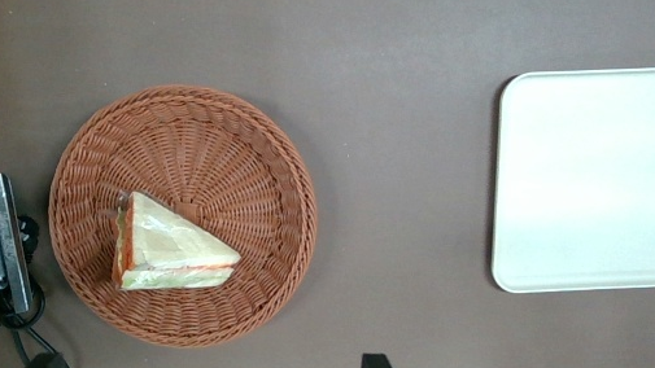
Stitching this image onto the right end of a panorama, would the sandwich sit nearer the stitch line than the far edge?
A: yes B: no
A: yes
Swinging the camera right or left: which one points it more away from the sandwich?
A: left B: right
B: right
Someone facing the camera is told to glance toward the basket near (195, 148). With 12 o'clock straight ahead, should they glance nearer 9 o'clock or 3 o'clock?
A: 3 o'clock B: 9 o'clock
A: 3 o'clock
